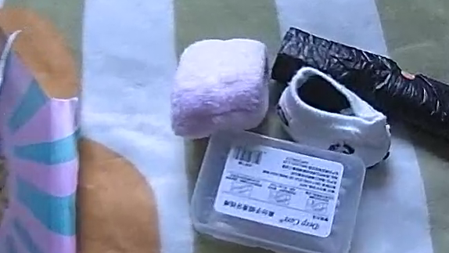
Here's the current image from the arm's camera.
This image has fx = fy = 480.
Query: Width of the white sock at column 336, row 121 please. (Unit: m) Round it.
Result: about 0.04 m
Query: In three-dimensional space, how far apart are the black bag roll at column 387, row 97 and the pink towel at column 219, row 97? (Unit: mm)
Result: about 104 mm
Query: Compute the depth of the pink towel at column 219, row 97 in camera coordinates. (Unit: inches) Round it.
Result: about 10 in
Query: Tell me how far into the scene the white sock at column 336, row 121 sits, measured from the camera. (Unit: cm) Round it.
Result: about 26 cm
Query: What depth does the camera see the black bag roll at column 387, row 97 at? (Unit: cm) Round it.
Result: about 28 cm
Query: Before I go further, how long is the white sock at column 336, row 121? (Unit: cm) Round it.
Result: about 7 cm
